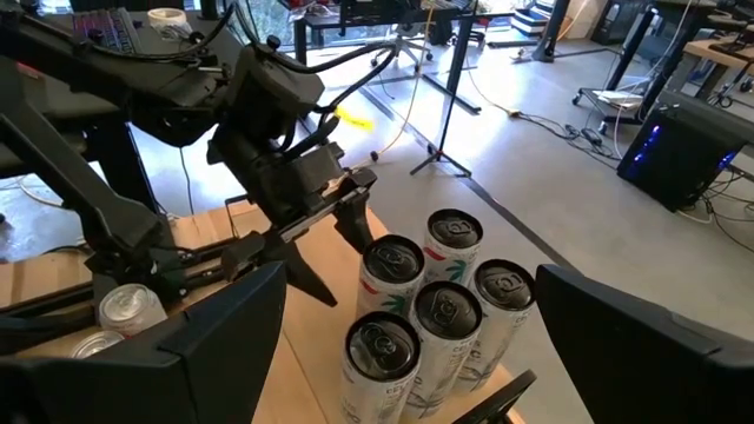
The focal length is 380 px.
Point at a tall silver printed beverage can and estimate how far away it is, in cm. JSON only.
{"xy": [381, 355], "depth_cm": 26.3}
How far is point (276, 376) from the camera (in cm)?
40.4
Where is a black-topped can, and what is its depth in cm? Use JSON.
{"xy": [501, 286], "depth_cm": 32.0}
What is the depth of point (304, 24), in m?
2.289
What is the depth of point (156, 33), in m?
1.038
